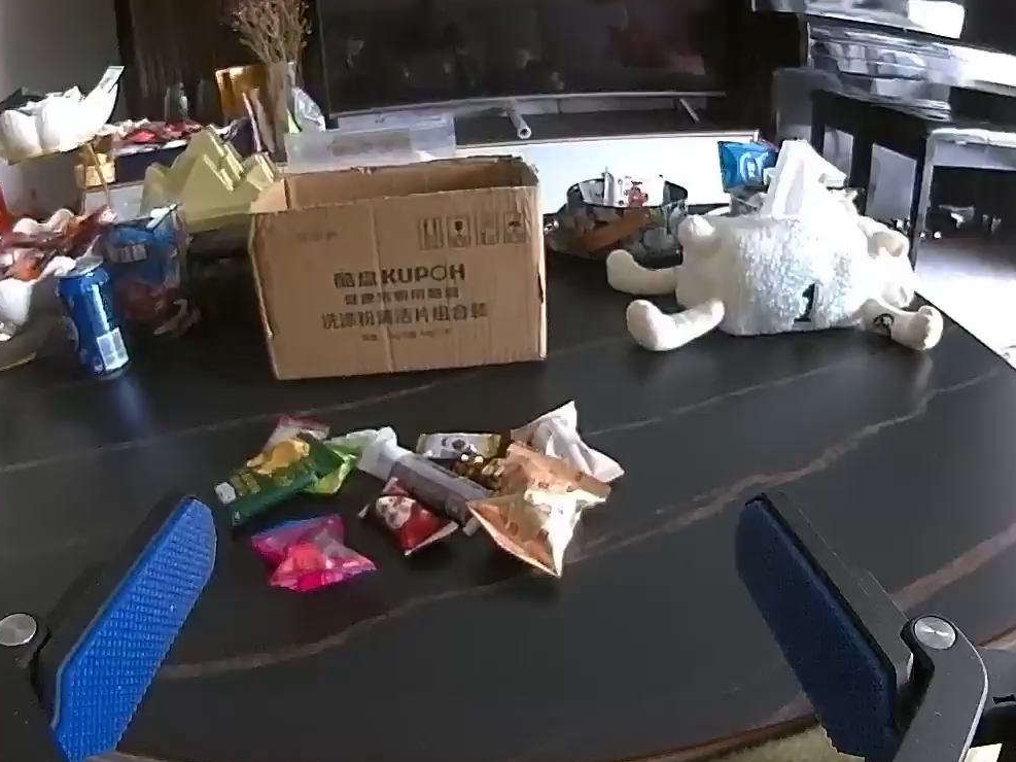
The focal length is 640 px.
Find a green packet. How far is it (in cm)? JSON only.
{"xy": [276, 473], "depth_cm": 39.8}
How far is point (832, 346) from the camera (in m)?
0.521
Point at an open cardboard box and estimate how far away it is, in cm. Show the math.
Pixel: (399, 272)
Edge pixels: (255, 280), (543, 255)
Span in pixels = sqrt((543 - 255)**2 + (280 - 255)**2) = 289 px
Actual span ~ 22.9 cm
Distance = focal length * actual span / span in pixels = 640 * 22.9 / 289 = 50.7 cm
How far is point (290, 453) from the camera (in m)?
0.414
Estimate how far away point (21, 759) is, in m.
0.043
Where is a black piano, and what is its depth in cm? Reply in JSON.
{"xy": [907, 9], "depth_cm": 159.0}
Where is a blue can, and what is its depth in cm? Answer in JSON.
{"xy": [91, 318], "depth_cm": 52.3}
